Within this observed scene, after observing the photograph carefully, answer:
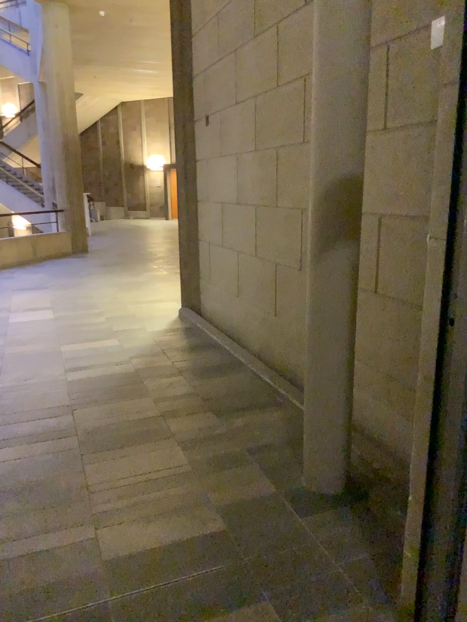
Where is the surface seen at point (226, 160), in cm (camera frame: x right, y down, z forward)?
(-5, -124, 445)

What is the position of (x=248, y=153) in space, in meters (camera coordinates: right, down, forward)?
(0.12, -1.17, 4.00)

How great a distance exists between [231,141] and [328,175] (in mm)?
2443

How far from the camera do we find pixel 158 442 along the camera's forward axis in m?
2.85

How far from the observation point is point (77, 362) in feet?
13.6

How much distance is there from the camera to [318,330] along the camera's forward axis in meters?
2.20

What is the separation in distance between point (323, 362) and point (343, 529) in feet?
2.23

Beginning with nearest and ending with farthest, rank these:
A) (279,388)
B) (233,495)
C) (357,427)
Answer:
(233,495), (357,427), (279,388)

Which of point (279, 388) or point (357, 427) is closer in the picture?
point (357, 427)

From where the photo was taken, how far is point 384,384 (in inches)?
105

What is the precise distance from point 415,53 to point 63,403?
2.80 meters

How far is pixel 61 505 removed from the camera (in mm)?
2279

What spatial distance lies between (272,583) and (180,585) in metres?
0.32

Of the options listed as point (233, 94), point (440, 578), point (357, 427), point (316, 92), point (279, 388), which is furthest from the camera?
point (233, 94)

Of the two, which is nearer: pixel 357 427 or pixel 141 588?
pixel 141 588

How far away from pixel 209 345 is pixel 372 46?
2.86 metres

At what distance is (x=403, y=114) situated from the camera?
7.58 ft

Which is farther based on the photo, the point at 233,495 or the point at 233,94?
the point at 233,94

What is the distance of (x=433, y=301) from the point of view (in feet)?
4.55

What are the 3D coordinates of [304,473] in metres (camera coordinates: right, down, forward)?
(0.33, 0.78, 2.37)

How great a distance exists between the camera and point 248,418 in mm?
3141

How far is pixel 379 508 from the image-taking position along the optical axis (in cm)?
219

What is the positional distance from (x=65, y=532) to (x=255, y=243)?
2.51m
